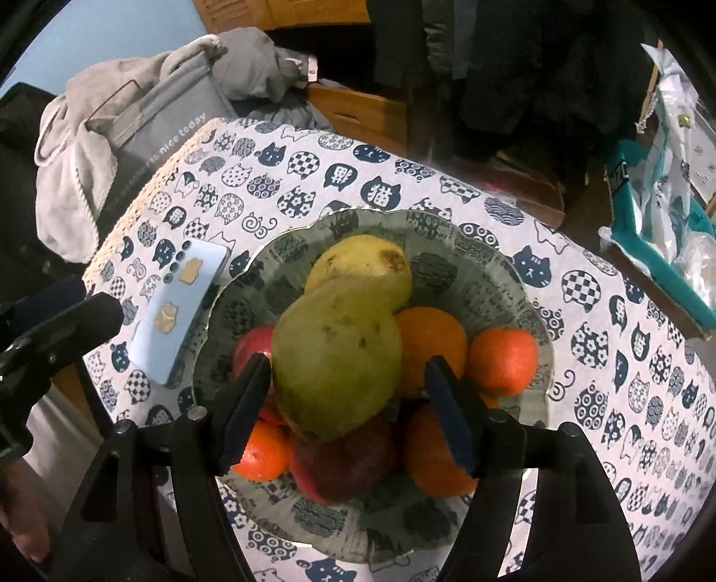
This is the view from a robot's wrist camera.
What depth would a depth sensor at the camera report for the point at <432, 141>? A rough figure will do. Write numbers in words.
sixty-seven centimetres
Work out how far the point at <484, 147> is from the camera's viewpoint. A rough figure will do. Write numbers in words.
fifty-seven centimetres
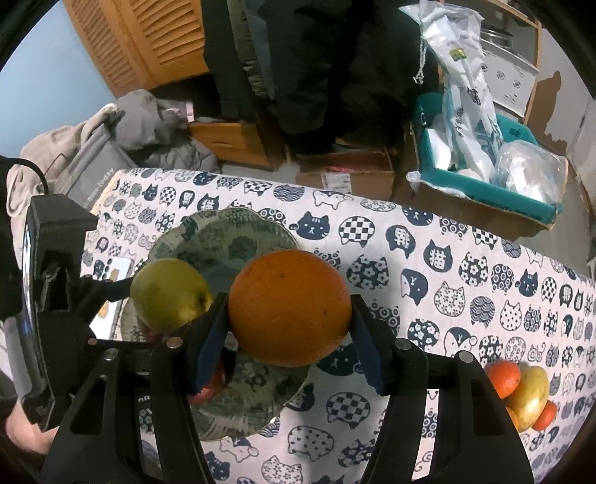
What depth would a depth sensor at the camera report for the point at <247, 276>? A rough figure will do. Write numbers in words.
eleven centimetres
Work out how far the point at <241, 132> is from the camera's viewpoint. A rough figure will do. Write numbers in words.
seventy centimetres
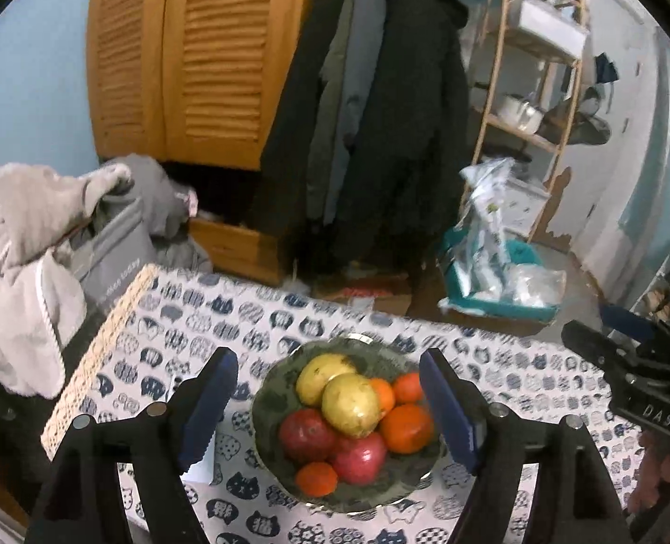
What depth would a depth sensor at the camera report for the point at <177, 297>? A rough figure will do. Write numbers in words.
forty-five centimetres
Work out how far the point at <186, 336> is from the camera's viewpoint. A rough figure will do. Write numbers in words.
forty-one centimetres
